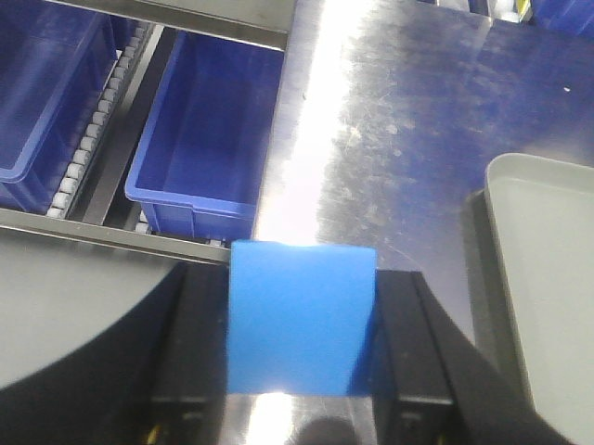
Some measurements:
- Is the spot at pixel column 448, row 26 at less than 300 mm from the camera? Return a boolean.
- False
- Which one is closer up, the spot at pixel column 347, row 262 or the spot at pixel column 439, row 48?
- The spot at pixel column 347, row 262.
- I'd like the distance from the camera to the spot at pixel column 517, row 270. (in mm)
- 281 mm.
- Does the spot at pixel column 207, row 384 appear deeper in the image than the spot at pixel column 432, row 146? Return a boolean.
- False
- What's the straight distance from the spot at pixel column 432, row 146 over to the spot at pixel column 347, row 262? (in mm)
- 263 mm.
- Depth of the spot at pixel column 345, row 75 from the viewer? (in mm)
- 381 mm.
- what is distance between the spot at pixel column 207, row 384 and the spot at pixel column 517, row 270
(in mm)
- 257 mm.
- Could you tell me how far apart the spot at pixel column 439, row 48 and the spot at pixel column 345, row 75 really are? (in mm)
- 111 mm.
